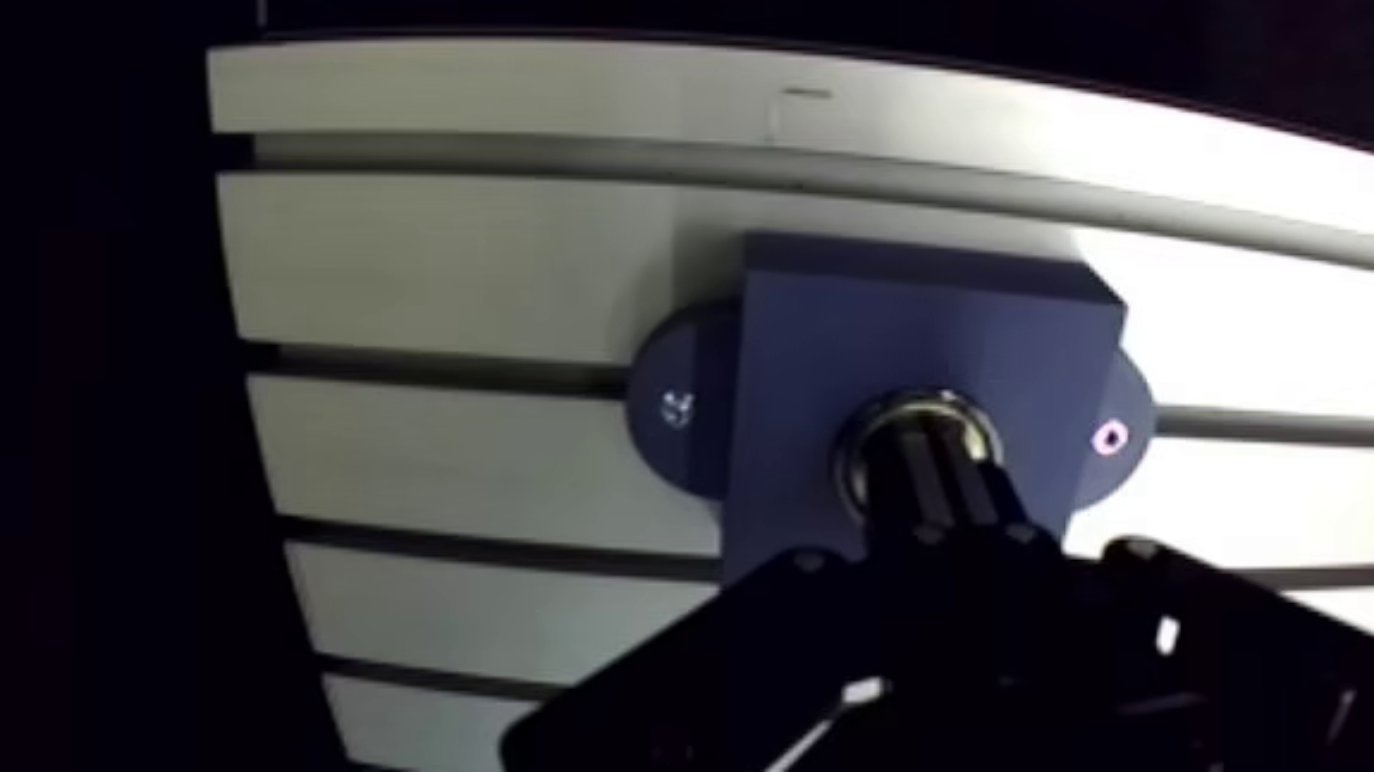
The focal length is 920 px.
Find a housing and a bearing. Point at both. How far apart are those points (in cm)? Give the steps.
Housing: at (813, 331), depth ≈ 16.9 cm
Bearing: at (914, 402), depth ≈ 17.3 cm
Difference across the image ≈ 2.3 cm
Depth difference = 17.3 − 16.9 = 0.4 cm
Total distance = √(difference across the image² + depth difference²) = √(2.3² + 0.4²) = 2.3 cm
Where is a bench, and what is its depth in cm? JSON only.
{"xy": [455, 283], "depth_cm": 18.8}
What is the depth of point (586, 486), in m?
0.212
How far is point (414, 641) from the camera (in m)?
0.234
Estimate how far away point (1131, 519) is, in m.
0.222
